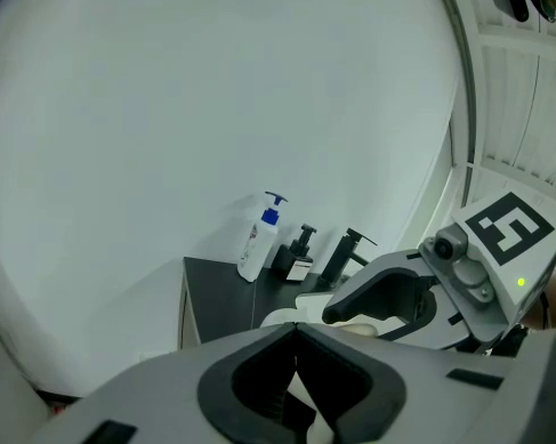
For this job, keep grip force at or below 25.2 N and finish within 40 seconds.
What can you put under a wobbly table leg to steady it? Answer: A folded piece of card
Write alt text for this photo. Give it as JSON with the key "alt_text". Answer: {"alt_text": "Wide-angle view of a washing area with two pump bottles and a tap on a dark counter, with a second gripper reaching in from the right."}
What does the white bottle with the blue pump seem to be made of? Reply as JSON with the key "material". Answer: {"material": "plastic"}
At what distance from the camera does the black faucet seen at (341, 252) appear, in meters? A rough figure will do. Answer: 0.47 metres
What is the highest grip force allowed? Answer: 25.2 N
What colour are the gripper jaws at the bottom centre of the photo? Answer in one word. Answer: Black
